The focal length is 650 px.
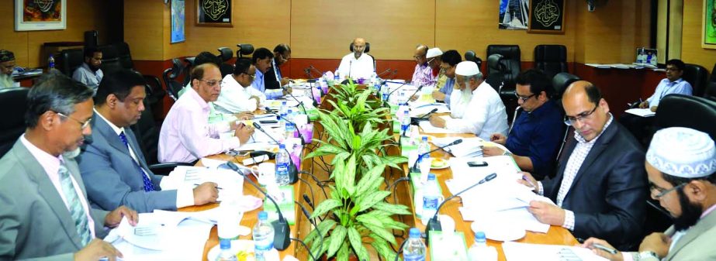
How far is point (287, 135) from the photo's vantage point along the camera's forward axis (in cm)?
357

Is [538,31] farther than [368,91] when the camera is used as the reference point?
Yes

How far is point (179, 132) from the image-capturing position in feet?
11.3

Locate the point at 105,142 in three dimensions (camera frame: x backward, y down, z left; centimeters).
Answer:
(-248, 4, 97)

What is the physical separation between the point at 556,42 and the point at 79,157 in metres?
7.68

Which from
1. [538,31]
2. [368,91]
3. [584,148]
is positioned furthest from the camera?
[538,31]

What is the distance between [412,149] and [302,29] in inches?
238

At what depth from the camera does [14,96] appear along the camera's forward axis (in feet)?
7.38

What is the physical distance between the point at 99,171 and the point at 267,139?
4.66 feet

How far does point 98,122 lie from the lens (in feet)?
8.34

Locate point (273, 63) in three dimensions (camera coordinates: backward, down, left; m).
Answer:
(-6.75, -0.70, 0.88)

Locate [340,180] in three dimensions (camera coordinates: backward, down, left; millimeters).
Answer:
(-2182, 170, 58)

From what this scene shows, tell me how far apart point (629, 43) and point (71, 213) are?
26.8 ft

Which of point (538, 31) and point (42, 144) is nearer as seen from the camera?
point (42, 144)

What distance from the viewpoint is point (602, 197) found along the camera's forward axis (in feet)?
8.01

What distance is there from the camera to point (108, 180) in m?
2.41

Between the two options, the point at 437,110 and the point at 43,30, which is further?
the point at 43,30

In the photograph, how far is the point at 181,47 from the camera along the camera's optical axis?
8.82 m

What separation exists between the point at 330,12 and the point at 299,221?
6712mm

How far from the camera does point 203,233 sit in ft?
7.00

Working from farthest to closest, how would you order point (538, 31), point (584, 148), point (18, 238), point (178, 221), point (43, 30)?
point (538, 31), point (43, 30), point (584, 148), point (178, 221), point (18, 238)

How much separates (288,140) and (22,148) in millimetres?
1434

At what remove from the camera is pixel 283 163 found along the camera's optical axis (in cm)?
275
